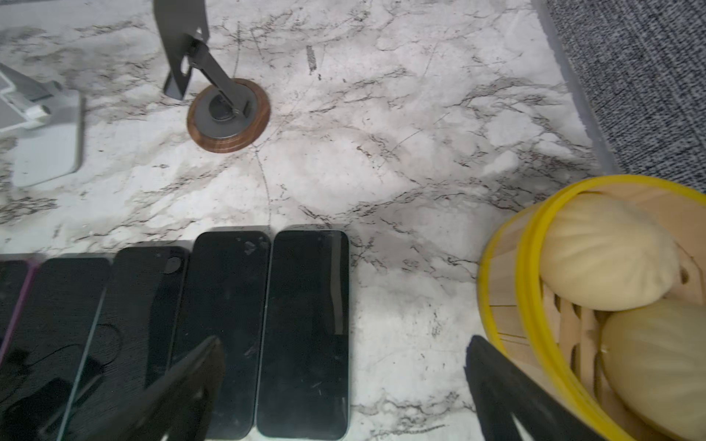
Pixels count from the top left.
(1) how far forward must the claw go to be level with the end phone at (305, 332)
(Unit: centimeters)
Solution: Around 7.5 cm to go.
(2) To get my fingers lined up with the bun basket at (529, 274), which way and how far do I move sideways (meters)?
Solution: My estimate is 0.117 m right.
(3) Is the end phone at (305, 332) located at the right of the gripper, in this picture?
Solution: No.
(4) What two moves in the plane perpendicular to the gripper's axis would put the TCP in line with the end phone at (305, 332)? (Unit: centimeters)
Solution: Move 2.8 cm left and 8.2 cm down.
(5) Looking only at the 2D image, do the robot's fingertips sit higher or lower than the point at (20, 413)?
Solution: In the 2D image, the robot's fingertips appear higher than the point at (20, 413).
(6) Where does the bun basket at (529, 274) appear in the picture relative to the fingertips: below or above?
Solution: The bun basket at (529, 274) appears above the fingertips in the picture.
